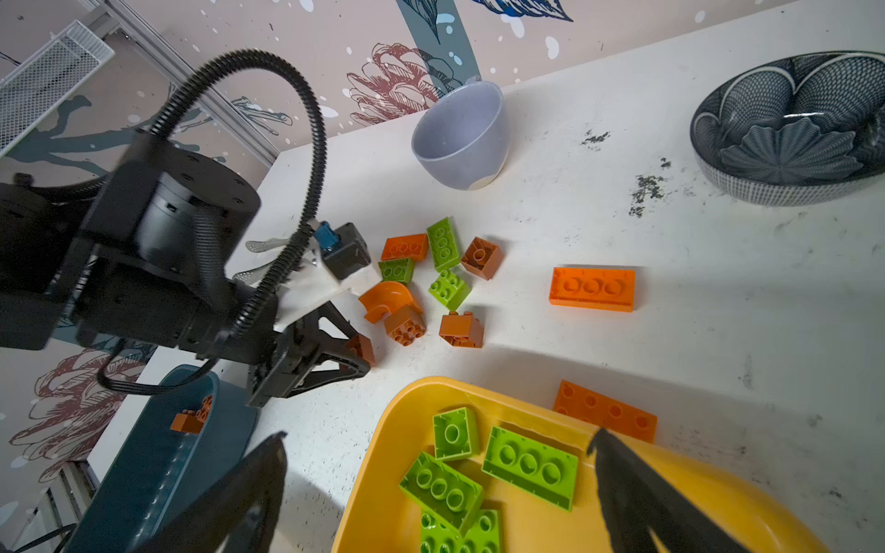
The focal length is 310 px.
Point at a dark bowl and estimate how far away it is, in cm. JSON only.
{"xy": [788, 129], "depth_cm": 24.0}
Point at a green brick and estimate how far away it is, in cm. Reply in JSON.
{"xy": [527, 463], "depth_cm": 22.8}
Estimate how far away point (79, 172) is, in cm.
58.3
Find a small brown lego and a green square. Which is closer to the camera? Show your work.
Small brown lego: pixel (462, 331), depth: about 28.1 cm
Green square: pixel (456, 438), depth: about 24.5 cm
Comparison: 24.5 < 28.1
Closer to the camera: green square
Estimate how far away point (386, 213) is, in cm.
47.4
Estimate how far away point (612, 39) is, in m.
0.404
